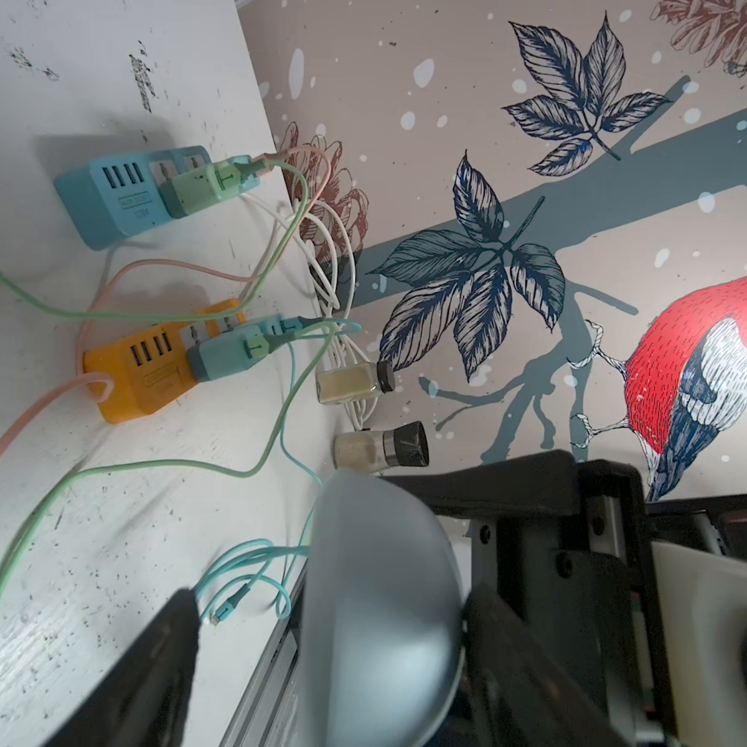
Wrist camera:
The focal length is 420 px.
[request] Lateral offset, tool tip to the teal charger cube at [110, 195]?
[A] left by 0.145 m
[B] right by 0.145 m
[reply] [A]
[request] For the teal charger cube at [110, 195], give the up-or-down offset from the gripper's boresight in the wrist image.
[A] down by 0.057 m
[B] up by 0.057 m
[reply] [B]
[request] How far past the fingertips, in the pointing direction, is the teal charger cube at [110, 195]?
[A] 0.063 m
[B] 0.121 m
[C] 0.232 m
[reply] [C]
